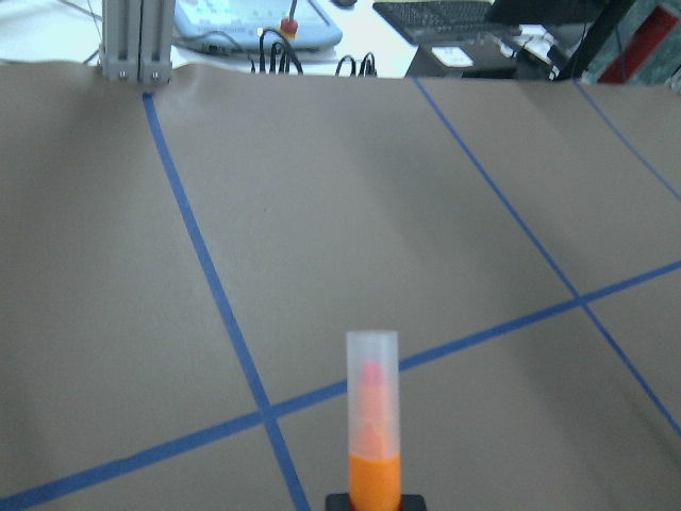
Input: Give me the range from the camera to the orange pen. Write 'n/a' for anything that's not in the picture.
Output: 0.150 metres.
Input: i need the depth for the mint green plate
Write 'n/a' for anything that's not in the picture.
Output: n/a
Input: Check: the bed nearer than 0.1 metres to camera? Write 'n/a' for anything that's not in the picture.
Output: n/a
